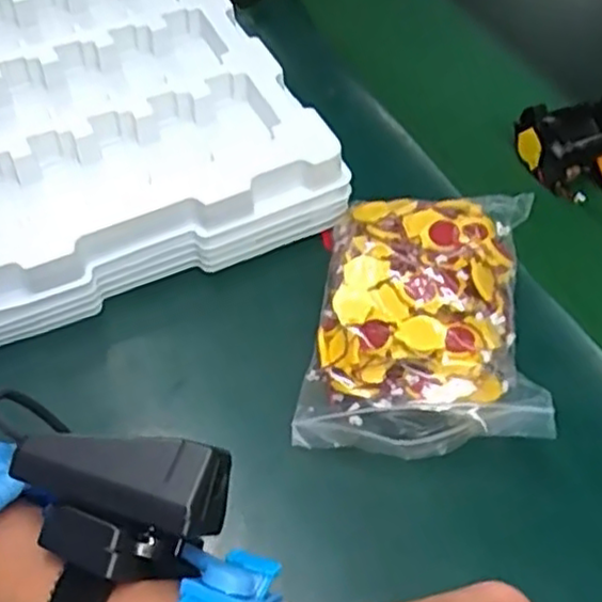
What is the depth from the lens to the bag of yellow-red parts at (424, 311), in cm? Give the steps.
Opposite edges: (419, 198), (419, 459)
Actual size across the line of sight ~ 13.3 cm
Size in the image = 459 - 198 = 261 px
Focal length ~ 720 px
Depth = focal length * actual size / size in the image = 720 * 13.3 / 261 = 36.7 cm
